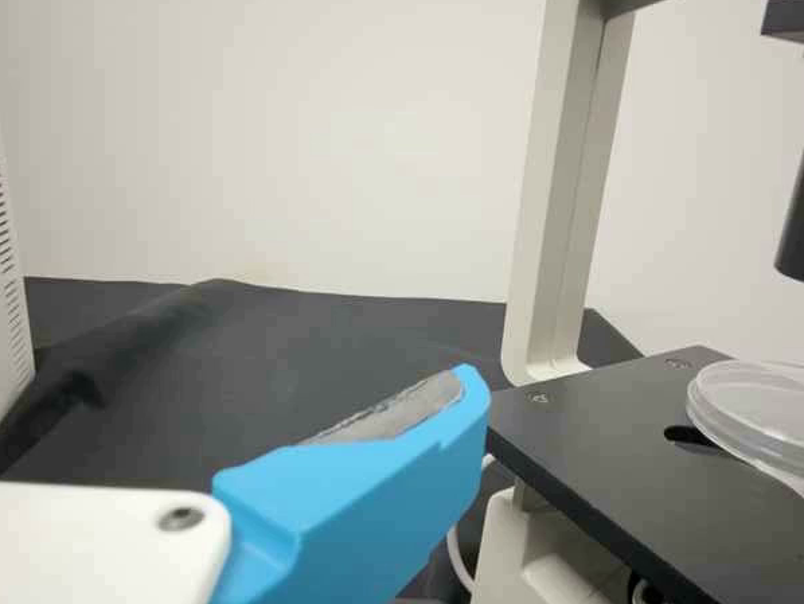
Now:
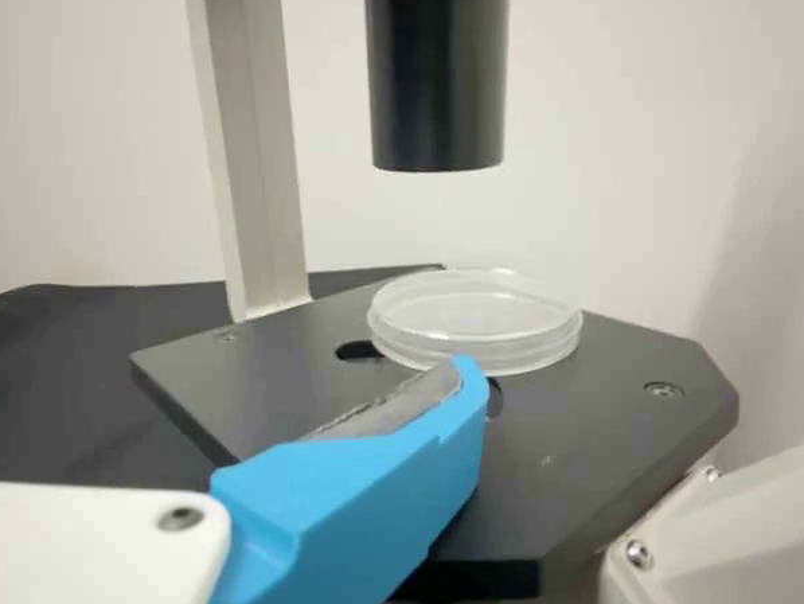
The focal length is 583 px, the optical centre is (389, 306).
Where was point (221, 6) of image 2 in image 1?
[577, 92]
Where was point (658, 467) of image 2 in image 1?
out of view
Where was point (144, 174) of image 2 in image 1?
[327, 191]
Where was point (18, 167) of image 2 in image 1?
[220, 171]
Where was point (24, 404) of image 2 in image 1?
[223, 393]
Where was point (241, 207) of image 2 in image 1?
[547, 273]
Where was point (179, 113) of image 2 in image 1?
[370, 140]
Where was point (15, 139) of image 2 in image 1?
[223, 146]
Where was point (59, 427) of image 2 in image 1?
[256, 421]
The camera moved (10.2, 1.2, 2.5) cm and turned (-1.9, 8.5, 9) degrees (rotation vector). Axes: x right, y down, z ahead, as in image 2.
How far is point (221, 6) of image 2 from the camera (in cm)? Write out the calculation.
Match in image 1: (577, 92)
Lens distortion: small
Without the rotation = (577, 92) rotated by (1.9, -8.5, -9) degrees = (451, 57)
Shift in x = 451 - 221 = 230 px
Pixels from centre = 451 - 389 = 62 px
Depth = (focal length · move right - pixels from centre · move ahead) / shift = (583 · 10.2 - 62 · 2.5) / 230 = (5946.6 - 155) / 230 = 5791.6 / 230 = 25.2 cm
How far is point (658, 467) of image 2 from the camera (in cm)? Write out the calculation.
Match in image 1: out of view, so can't triangulate
Depth ≈ 15.3 cm
